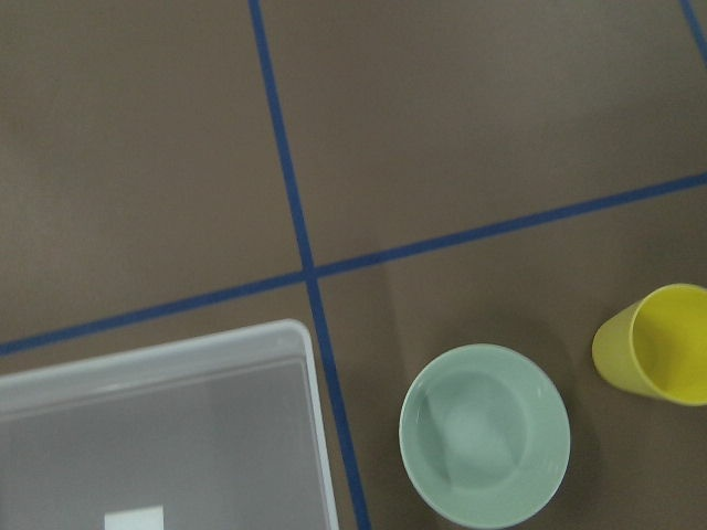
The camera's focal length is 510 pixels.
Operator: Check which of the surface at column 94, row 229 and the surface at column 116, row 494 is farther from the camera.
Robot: surface at column 94, row 229
